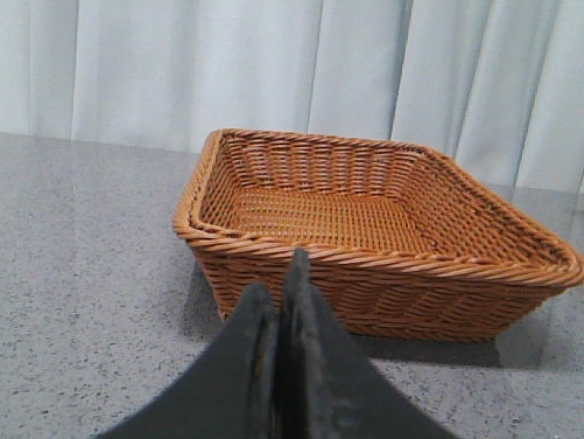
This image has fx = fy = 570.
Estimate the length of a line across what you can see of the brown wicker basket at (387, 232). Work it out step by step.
Physical size ≈ 23.8 cm
Opposite edges: (175, 218), (581, 257)
Size in the image = √((581 - 175)² + (257 - 218)²) = 408 px
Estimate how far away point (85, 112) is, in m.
0.766
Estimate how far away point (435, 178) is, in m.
0.558
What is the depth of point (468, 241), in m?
0.447
